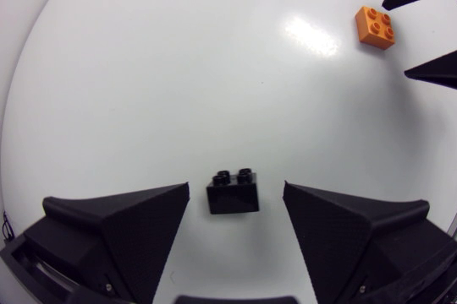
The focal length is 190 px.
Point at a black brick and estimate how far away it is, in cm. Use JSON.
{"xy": [233, 192], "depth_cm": 11.9}
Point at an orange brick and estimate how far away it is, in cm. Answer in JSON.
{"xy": [377, 26], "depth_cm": 11.0}
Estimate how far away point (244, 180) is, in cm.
12.1
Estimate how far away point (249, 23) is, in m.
0.141
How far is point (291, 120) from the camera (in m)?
0.140
